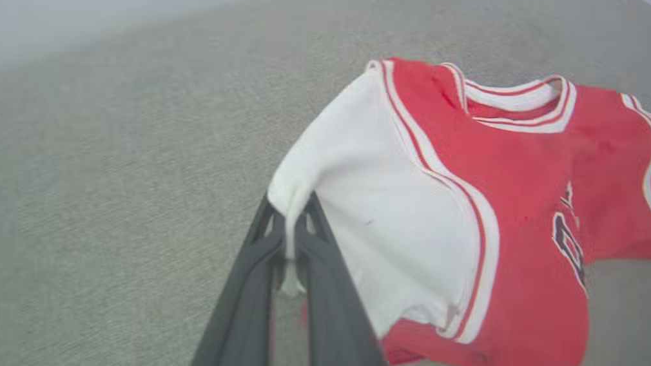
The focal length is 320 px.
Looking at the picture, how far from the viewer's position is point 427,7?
366 millimetres

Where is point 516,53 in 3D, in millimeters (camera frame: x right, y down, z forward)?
(202, -138, 337)

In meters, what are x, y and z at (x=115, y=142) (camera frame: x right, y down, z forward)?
(-0.176, -0.034, 0.251)

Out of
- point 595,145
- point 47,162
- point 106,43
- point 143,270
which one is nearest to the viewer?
point 143,270

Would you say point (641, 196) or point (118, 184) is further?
point (641, 196)

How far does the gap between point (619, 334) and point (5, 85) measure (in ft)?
1.879

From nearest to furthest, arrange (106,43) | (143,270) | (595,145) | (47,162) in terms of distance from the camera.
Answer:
1. (143,270)
2. (47,162)
3. (595,145)
4. (106,43)

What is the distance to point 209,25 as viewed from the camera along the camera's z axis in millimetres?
336

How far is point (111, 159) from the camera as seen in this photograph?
9.57 inches

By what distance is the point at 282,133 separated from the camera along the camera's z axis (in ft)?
0.869

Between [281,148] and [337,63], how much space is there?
11.4 centimetres

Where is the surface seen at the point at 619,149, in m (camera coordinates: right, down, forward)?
(0.250, -0.028, 0.274)

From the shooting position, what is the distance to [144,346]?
190mm

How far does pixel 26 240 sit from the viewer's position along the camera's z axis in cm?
21.0

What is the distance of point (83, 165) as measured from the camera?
0.786 ft

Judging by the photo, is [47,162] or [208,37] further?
[208,37]

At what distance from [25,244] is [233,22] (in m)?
0.283

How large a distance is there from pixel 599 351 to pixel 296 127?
26.9 centimetres

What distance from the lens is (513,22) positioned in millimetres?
363

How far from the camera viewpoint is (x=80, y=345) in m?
0.186

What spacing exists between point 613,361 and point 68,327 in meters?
0.359

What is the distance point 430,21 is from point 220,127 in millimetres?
261

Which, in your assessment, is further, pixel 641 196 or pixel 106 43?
pixel 106 43
